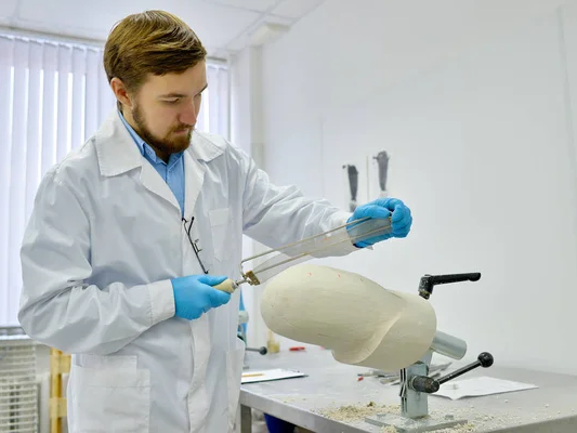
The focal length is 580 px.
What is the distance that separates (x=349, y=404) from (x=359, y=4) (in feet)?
7.11

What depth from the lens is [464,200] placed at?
2.27 m

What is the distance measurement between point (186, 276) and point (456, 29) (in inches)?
65.2

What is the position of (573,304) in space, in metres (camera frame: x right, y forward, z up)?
(0.93, 1.86, -0.29)

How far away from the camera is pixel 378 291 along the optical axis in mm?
1224

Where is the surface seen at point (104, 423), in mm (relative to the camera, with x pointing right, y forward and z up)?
(-389, 1230, -438)

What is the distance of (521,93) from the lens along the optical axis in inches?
80.8

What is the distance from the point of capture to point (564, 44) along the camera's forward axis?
1.91 m

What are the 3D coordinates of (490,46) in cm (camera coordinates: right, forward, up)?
(77, 217, 64)

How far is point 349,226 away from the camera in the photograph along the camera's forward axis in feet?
4.40

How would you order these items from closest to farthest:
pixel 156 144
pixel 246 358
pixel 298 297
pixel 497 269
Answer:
pixel 298 297 < pixel 156 144 < pixel 497 269 < pixel 246 358

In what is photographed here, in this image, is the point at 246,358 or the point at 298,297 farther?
the point at 246,358

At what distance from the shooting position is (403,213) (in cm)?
130

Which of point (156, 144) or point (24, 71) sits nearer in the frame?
point (156, 144)

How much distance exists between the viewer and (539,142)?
1981mm

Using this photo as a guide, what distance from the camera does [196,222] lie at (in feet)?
4.51

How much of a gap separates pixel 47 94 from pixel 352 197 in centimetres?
212

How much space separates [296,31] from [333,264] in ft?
4.88

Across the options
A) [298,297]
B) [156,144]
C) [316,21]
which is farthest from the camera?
[316,21]

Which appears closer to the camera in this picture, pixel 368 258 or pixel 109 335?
pixel 109 335

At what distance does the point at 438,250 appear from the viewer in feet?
7.83

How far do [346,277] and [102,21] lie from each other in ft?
9.90

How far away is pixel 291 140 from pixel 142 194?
7.60 feet
